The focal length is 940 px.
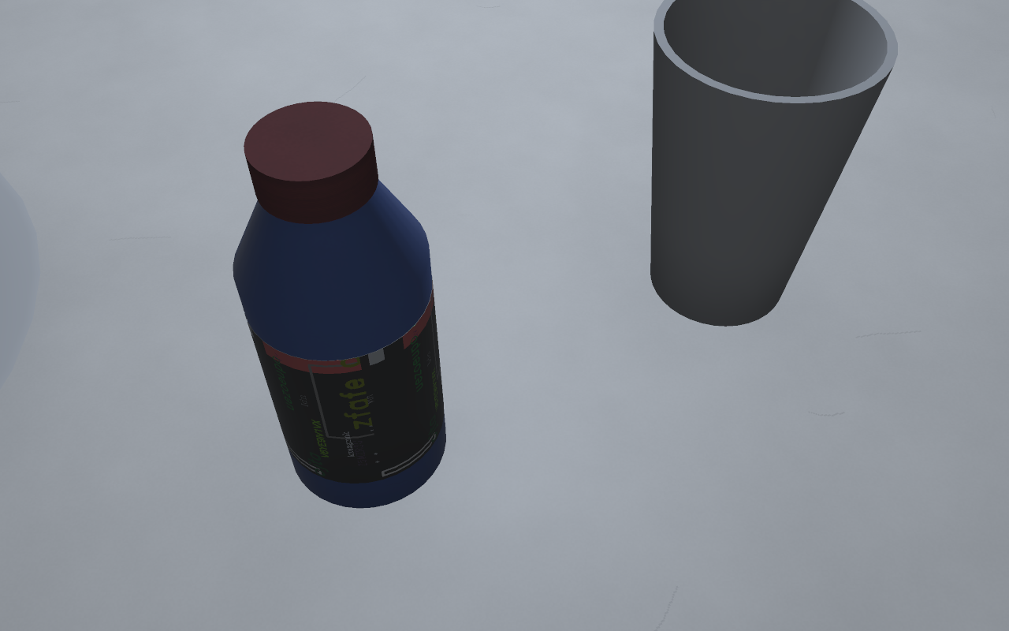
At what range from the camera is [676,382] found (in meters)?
0.329

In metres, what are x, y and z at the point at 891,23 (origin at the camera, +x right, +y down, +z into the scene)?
(0.199, -0.150, 0.482)

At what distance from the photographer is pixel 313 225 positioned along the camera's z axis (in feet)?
0.729

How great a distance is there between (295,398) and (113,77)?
27.3cm

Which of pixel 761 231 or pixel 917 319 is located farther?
pixel 917 319

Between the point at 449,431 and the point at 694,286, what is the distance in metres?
0.101

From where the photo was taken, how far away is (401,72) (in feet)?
1.492

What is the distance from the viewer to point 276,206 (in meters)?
0.218

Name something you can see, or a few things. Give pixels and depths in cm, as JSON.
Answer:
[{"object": "cup", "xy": [750, 147], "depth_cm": 27.4}]

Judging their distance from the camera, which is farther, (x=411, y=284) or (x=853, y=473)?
(x=853, y=473)

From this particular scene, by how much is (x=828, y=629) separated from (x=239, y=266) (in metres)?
0.194

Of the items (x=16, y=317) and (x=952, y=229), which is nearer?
(x=16, y=317)

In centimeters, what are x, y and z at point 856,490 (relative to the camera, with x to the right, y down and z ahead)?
(11.3, 5.6, 30.0)

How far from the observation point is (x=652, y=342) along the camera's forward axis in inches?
13.44

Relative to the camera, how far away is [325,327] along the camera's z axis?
23.2 centimetres

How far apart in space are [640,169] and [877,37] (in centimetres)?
13.3

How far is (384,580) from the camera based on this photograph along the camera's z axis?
280 millimetres

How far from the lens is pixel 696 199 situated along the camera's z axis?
0.301 metres
